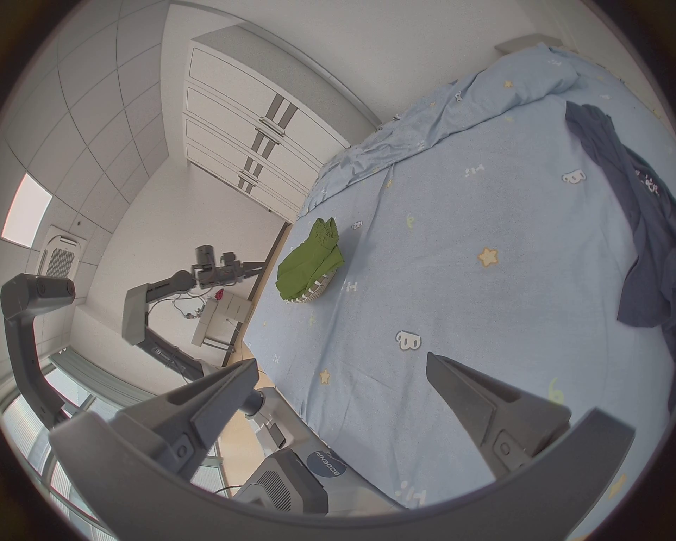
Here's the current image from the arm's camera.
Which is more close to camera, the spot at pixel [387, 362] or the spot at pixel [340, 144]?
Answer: Between the spot at pixel [387, 362] and the spot at pixel [340, 144], the one closer to the camera is the spot at pixel [387, 362].
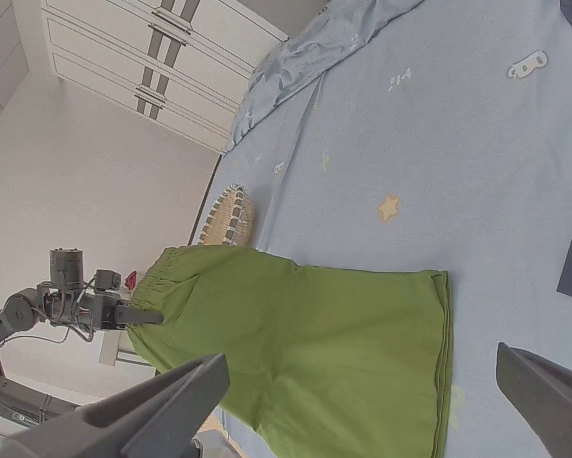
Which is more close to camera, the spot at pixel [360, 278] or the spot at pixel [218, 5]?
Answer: Between the spot at pixel [360, 278] and the spot at pixel [218, 5], the one closer to the camera is the spot at pixel [360, 278].
